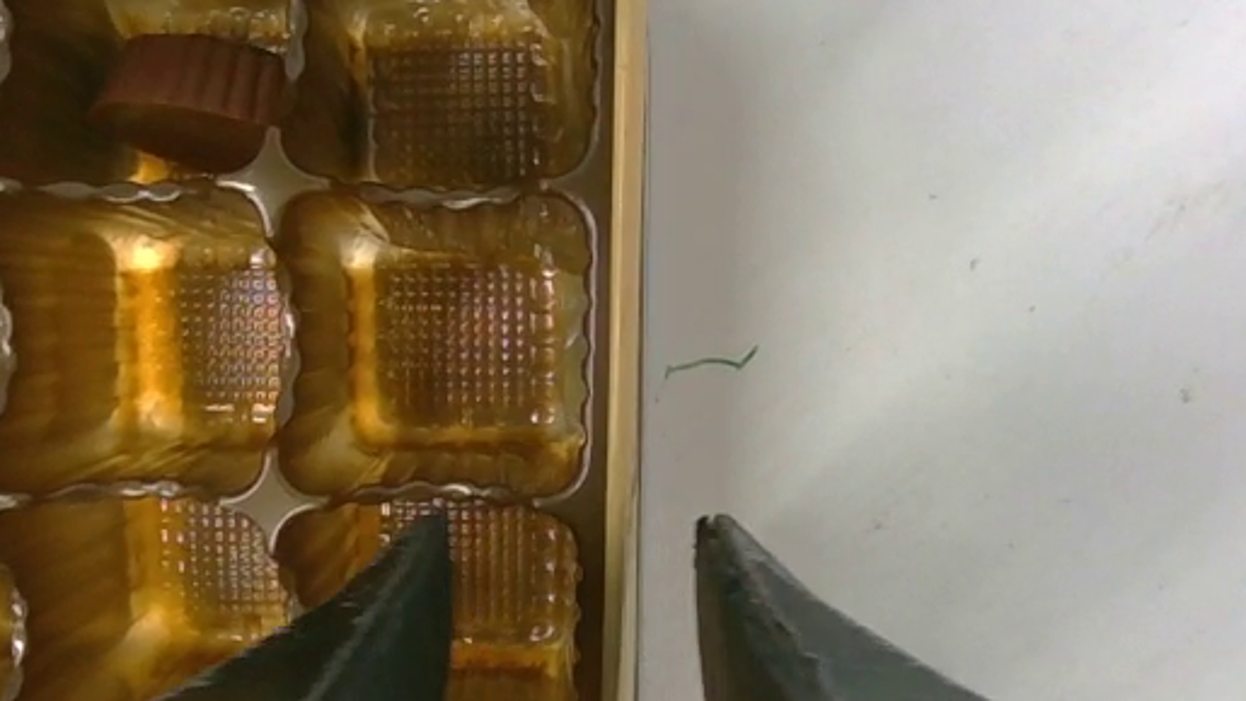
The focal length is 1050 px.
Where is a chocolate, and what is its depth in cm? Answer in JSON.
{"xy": [192, 97], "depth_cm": 15.9}
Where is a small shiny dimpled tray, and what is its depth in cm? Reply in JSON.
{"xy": [100, 230], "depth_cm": 16.9}
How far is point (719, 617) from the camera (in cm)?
11.7
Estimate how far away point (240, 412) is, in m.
0.189
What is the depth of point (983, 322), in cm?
18.7
